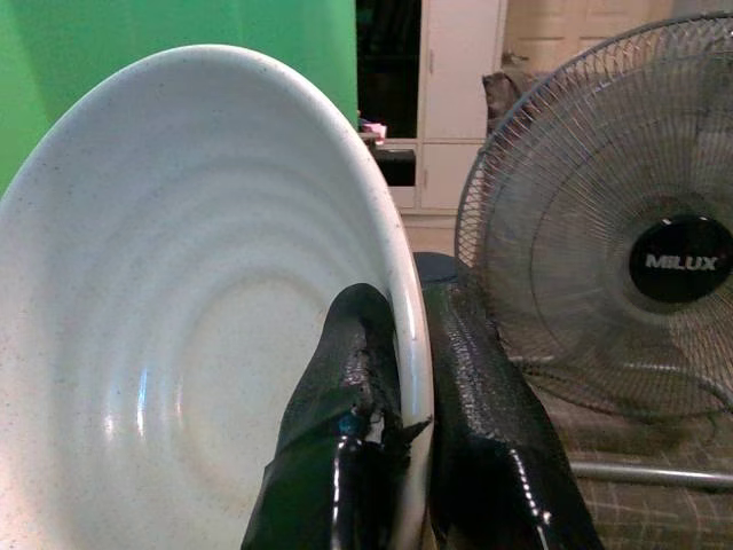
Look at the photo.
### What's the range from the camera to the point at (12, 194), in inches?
5.2 in

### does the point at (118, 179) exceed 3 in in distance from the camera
yes

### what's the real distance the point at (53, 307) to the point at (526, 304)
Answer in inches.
19.3 in

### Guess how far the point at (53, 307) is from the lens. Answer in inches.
5.7 in

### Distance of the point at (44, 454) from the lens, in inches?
5.4 in

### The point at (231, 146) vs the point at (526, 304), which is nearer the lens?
the point at (231, 146)

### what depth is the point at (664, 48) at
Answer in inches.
16.8 in

